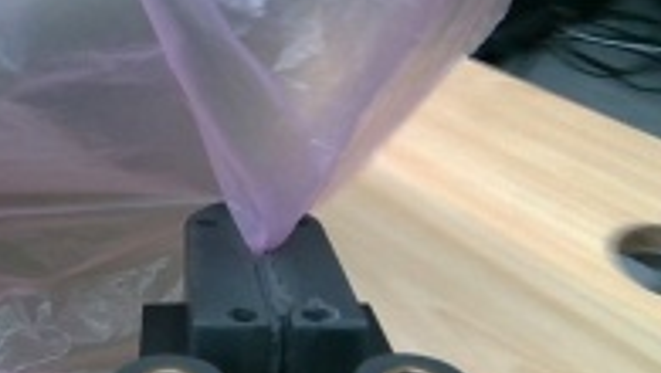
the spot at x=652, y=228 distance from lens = 37 cm
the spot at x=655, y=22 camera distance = 197 cm
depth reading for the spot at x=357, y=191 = 38 cm
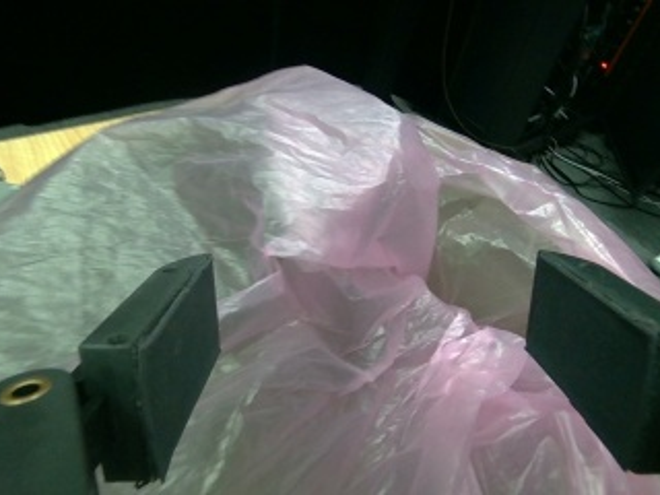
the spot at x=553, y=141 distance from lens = 176 cm
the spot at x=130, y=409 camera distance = 6 cm
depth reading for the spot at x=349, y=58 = 152 cm
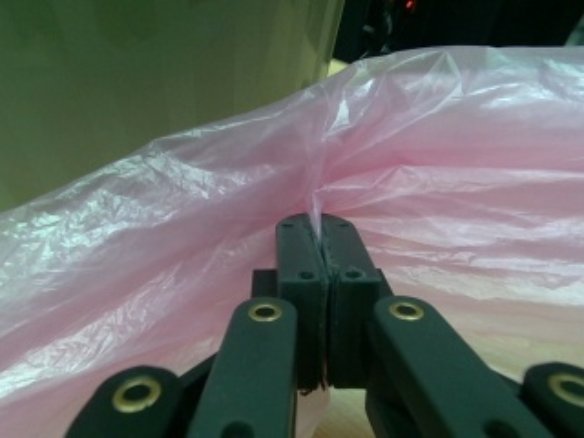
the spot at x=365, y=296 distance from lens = 8 cm
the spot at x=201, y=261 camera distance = 14 cm
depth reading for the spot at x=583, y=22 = 143 cm
